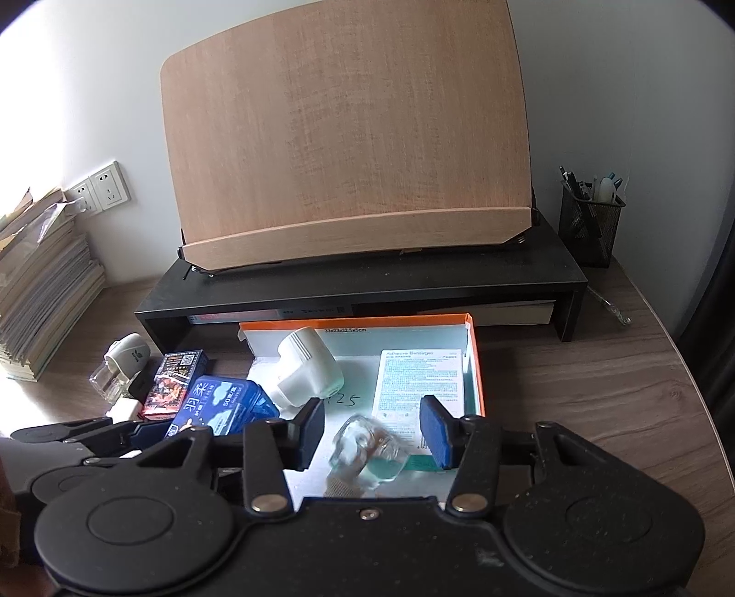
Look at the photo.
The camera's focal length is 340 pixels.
Question: how far away is the spot at pixel (x=416, y=400) from the camera in this shot
I need it in centimetres.
Answer: 25.1

Question: Which one is more distant from the lens: the spot at pixel (x=509, y=166) or the spot at pixel (x=538, y=153)?
Answer: spot at pixel (x=538, y=153)

Question: Tell me the distance from the camera to the spot at pixel (x=211, y=96). I need it in centimetres.
Answer: 27.7

